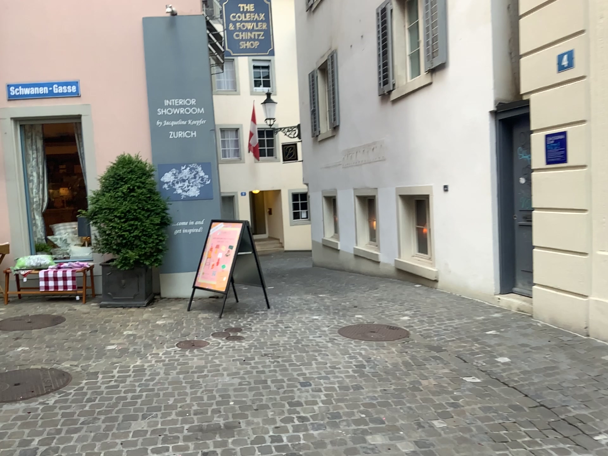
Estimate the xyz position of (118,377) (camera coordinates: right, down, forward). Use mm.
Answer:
(-1302, 1080, 3666)

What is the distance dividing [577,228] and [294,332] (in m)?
2.74

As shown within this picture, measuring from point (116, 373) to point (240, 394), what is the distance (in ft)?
3.46

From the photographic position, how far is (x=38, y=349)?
4.41 m

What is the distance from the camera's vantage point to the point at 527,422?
2965 millimetres

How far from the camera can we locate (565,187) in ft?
15.6

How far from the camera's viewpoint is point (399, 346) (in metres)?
4.42

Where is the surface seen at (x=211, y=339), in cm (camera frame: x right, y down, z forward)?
(-80, 102, 464)

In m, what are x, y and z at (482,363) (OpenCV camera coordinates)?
(1.42, 1.05, 3.93)

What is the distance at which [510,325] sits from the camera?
495cm

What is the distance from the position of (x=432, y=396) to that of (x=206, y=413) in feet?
4.77

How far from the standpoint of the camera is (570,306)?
4.61 meters

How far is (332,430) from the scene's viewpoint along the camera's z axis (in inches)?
113

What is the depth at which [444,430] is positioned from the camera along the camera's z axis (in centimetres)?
287

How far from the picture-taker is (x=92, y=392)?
3.39 meters
